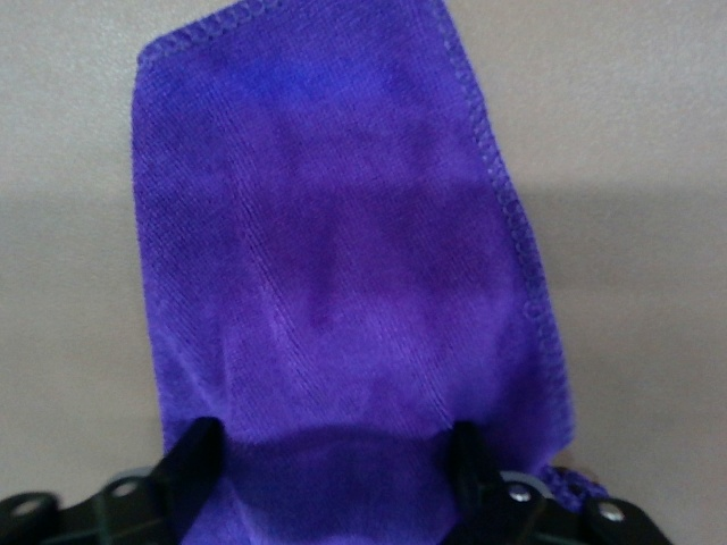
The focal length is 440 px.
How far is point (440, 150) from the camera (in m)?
0.118
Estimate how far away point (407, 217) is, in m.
0.121
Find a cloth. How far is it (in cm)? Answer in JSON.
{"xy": [344, 281], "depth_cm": 12.4}
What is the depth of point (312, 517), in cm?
13.3
